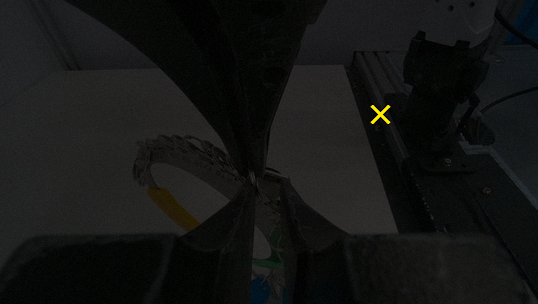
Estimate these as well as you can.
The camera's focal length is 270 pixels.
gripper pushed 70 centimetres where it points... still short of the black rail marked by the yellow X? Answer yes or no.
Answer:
No.
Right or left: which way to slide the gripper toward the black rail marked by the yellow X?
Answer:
Right.
